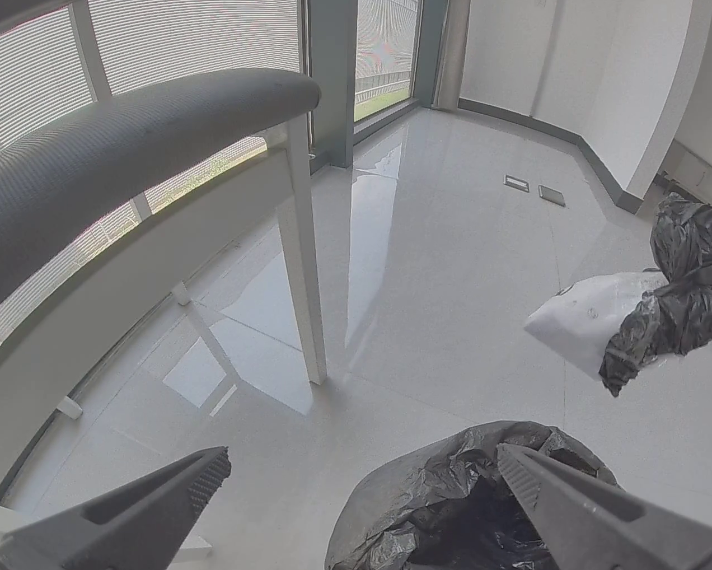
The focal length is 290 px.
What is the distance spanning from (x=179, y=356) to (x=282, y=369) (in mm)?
213

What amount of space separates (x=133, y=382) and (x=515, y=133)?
8.148 feet

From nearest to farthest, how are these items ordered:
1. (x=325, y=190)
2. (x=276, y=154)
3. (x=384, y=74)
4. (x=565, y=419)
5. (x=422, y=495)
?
(x=422, y=495)
(x=276, y=154)
(x=565, y=419)
(x=325, y=190)
(x=384, y=74)

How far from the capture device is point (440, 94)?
1982mm

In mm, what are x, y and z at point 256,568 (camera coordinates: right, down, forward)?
(-136, 381, 271)

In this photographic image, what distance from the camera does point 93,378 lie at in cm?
44.1

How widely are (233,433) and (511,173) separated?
1.474 metres

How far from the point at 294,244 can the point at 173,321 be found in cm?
45.3

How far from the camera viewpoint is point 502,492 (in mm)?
195

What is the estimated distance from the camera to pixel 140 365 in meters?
0.476

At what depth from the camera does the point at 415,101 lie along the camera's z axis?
6.429 feet

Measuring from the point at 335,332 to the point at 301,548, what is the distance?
378 mm

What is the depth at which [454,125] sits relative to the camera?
5.787 ft

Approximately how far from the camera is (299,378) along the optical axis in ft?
1.607

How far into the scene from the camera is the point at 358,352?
53.6 centimetres

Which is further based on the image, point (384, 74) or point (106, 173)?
point (384, 74)

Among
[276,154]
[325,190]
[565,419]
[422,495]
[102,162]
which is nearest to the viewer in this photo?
[102,162]

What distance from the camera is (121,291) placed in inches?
4.83

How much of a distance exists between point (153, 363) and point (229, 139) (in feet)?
1.764

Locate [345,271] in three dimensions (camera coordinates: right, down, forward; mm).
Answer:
(-26, -33, 692)

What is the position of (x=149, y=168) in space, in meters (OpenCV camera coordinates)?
(-0.082, -0.049, 0.098)

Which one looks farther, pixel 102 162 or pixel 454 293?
pixel 454 293

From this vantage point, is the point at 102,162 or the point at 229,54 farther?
the point at 229,54
